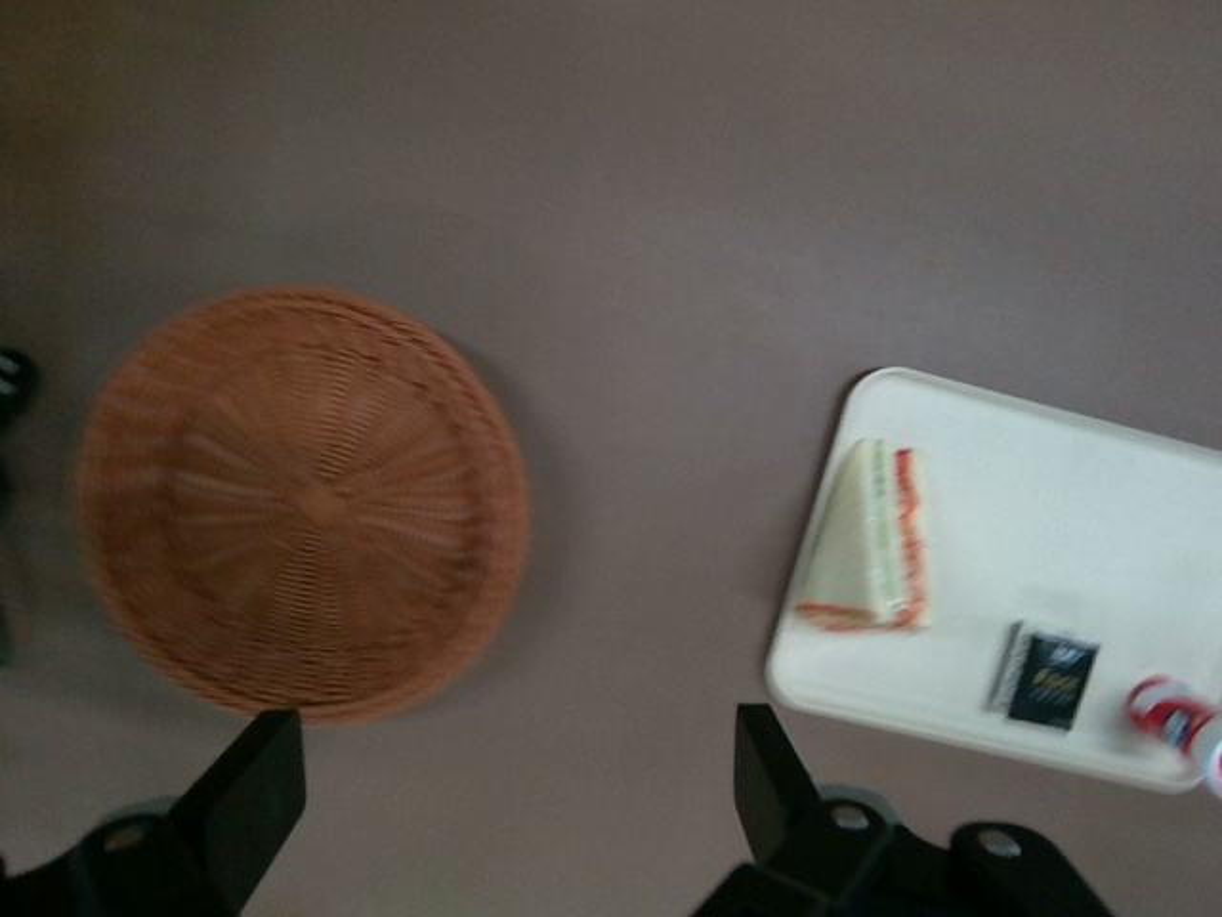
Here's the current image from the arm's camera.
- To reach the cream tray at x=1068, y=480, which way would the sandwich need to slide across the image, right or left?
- Right.
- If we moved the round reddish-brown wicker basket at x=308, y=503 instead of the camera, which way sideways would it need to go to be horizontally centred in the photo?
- Right.
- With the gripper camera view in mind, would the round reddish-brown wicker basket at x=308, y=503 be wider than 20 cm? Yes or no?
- Yes.
